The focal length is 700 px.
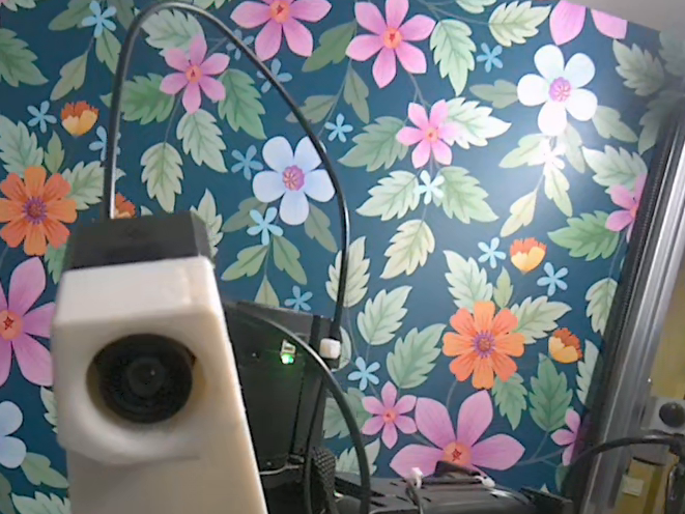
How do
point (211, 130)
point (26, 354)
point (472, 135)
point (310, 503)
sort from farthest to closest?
1. point (472, 135)
2. point (211, 130)
3. point (26, 354)
4. point (310, 503)

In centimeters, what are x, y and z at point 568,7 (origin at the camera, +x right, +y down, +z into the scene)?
(23.5, -24.2, 87.2)

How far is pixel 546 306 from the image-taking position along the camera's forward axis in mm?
811

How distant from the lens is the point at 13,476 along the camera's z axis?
0.68 metres

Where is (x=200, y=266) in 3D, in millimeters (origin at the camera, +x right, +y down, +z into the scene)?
(-30, 2, 140)

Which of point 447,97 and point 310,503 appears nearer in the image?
point 310,503

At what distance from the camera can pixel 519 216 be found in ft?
2.70

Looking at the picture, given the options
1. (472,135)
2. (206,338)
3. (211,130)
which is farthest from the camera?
(472,135)

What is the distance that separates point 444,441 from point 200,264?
2.182ft

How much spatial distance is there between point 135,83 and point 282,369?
1.970 ft

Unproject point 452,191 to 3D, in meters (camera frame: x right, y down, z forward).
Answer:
(0.111, -0.059, 0.813)

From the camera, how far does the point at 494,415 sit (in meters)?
0.78

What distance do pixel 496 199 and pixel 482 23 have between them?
18.0 cm

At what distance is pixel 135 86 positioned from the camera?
77.0 centimetres

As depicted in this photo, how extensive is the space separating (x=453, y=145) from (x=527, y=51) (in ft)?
0.42

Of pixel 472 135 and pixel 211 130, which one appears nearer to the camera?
pixel 211 130

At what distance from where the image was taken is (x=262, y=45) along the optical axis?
2.634 ft

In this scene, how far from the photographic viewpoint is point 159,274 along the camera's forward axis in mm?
137

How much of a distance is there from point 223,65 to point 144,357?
0.69 metres

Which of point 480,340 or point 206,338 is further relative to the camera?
point 480,340

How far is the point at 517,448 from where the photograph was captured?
0.78m

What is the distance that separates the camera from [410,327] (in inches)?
30.67

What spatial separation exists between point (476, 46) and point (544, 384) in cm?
35.5
